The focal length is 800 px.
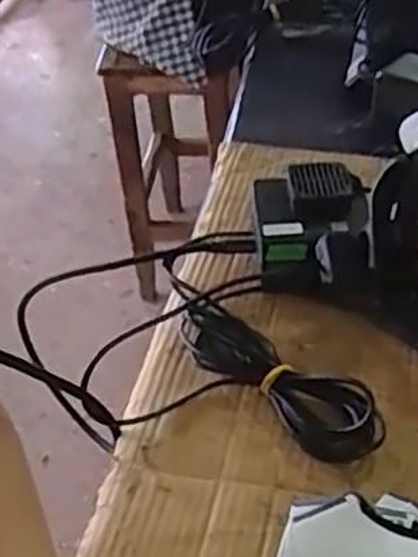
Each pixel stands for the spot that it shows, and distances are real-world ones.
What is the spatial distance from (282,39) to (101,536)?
0.566 m

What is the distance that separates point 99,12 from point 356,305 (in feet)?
3.222

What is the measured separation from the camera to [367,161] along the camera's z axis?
65.5 centimetres

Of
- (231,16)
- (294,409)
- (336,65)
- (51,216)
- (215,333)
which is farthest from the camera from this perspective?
(51,216)

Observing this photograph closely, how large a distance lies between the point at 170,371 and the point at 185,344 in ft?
0.063

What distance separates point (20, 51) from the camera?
253.7cm

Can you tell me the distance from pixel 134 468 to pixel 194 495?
0.039 m

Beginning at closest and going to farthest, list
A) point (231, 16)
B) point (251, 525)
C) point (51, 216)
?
point (251, 525), point (231, 16), point (51, 216)

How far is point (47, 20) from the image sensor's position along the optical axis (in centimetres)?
268.7

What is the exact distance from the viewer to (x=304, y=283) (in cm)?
52.6

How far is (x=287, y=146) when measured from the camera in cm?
70.2

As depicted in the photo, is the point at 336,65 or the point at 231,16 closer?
the point at 336,65

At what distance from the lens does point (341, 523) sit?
351 millimetres

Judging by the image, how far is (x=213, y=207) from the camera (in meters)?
0.631

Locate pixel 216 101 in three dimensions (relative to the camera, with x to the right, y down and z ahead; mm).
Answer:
(14, -271, 1293)

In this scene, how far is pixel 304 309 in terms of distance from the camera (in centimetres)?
52.4

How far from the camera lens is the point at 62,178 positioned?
198.9cm

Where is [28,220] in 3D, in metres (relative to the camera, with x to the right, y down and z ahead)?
(-0.414, -0.128, 1.933)

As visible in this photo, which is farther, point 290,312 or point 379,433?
point 290,312

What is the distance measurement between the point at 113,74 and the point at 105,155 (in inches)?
24.76

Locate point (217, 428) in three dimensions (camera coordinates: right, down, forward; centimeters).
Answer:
(0.5, 8.7, 45.8)

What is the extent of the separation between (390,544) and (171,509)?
129 millimetres
